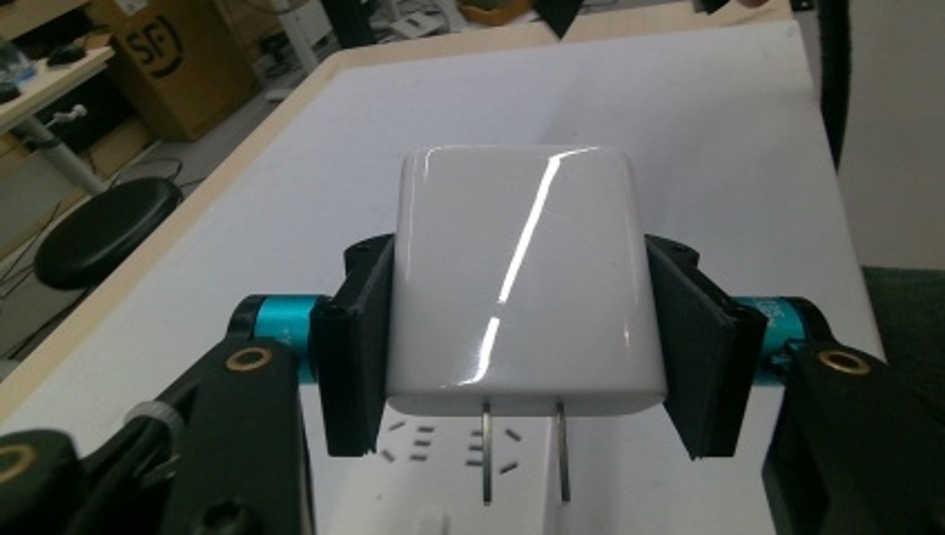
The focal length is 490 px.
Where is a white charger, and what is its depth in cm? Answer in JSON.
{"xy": [527, 335], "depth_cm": 9.0}
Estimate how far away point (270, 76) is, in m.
2.879
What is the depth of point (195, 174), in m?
2.212
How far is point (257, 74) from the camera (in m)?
2.841
